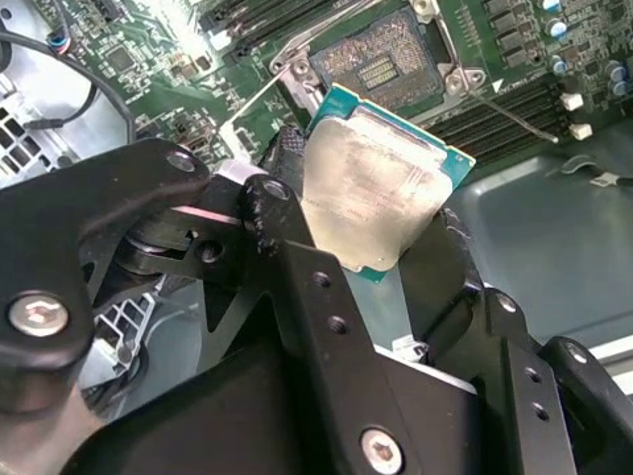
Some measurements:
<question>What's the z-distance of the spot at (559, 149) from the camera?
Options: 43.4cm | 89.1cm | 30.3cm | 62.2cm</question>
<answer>30.3cm</answer>
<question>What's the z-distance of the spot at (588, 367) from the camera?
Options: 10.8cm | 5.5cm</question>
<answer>10.8cm</answer>
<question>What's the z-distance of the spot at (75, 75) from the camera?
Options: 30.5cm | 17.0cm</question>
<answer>30.5cm</answer>
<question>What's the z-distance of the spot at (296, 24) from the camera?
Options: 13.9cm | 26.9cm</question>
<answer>26.9cm</answer>
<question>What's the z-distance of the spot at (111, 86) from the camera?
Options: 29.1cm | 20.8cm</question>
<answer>29.1cm</answer>
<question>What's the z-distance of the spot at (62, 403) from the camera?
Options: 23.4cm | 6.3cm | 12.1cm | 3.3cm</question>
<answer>6.3cm</answer>
